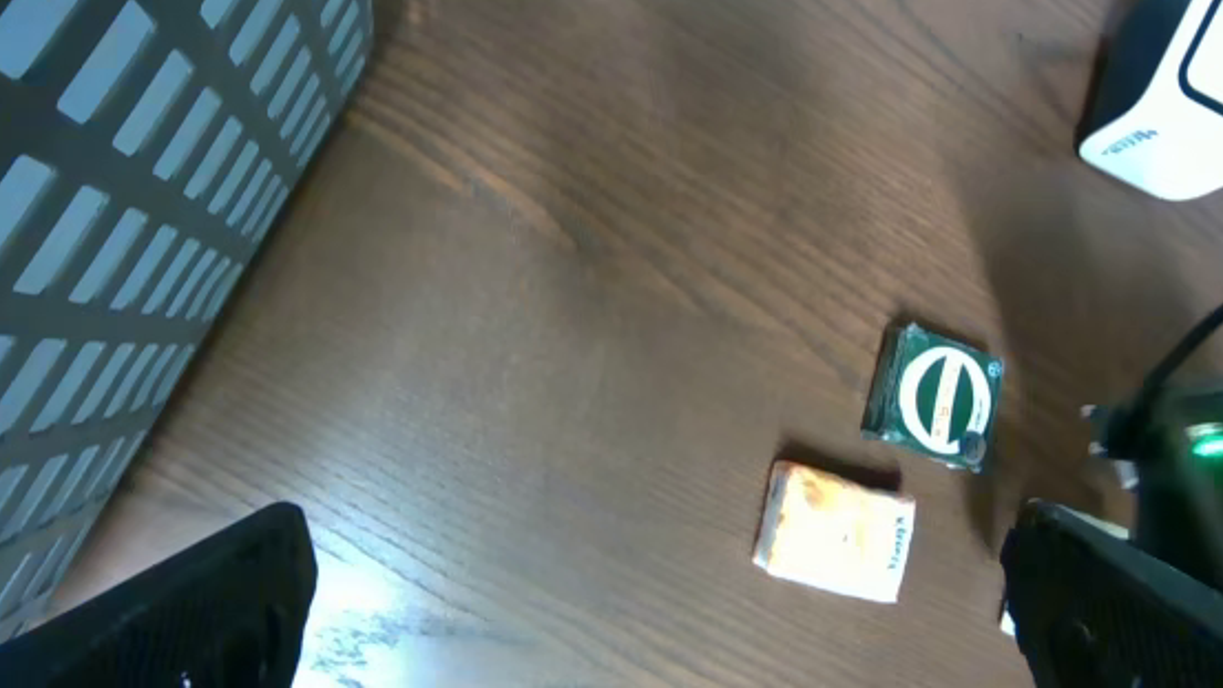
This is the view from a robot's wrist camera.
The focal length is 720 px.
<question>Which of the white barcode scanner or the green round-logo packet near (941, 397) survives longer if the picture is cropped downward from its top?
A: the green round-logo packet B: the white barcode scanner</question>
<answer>A</answer>
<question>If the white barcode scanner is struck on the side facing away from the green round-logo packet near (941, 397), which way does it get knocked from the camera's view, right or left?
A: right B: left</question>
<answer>B</answer>
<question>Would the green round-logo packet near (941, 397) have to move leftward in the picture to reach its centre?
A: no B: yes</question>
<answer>B</answer>
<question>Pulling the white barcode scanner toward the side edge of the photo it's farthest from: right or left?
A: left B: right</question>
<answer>A</answer>
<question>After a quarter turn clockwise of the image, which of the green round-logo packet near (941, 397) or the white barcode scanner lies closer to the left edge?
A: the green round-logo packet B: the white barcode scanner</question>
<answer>A</answer>
